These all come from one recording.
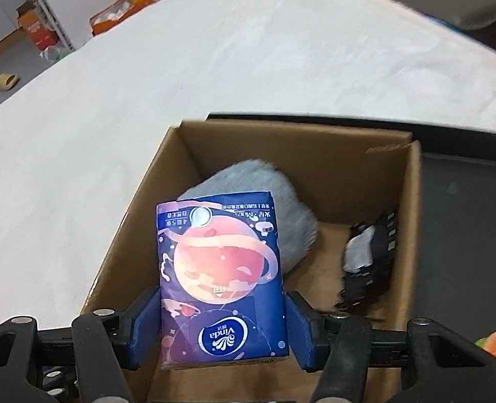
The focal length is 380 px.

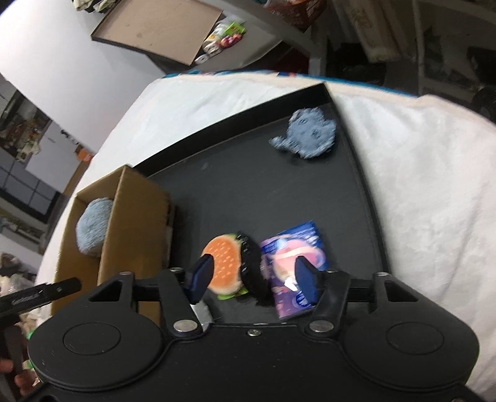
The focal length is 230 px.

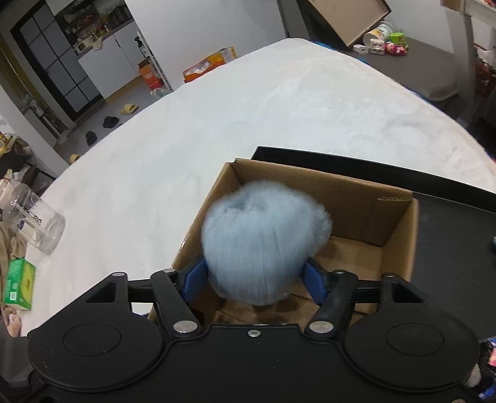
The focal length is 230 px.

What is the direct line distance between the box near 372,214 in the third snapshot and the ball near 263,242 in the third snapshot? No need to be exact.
Looks like 0.10 m.
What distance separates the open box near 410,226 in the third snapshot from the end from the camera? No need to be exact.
It's about 0.17 m away.
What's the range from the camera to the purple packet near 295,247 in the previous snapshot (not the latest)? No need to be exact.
The camera is 0.18 m from the purple packet near 295,247 in the previous snapshot (not the latest).
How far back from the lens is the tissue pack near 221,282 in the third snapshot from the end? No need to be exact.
About 0.13 m from the camera.
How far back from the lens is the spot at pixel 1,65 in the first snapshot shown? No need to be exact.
Depth: 1.98 m.
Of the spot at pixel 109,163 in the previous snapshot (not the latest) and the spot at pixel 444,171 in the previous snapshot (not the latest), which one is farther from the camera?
The more distant is the spot at pixel 109,163 in the previous snapshot (not the latest).
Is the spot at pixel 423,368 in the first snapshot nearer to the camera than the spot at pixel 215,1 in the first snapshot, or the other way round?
I'd say the spot at pixel 423,368 in the first snapshot.
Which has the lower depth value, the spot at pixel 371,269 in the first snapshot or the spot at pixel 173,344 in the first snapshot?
Should be the spot at pixel 173,344 in the first snapshot.
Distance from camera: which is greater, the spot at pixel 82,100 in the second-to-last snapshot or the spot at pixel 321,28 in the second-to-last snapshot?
The spot at pixel 82,100 in the second-to-last snapshot is further.
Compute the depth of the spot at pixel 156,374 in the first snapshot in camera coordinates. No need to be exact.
0.24 m, roughly.
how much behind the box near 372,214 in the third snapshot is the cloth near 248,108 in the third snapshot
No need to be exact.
The cloth near 248,108 in the third snapshot is 0.25 m farther back.
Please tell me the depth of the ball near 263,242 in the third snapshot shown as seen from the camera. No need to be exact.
Around 0.12 m.
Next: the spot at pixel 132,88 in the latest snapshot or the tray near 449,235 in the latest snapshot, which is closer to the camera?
It looks like the tray near 449,235 in the latest snapshot is nearer.
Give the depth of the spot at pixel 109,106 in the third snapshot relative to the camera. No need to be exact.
I'd say 2.09 m.
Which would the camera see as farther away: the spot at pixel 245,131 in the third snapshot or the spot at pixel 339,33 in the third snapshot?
Probably the spot at pixel 339,33 in the third snapshot.
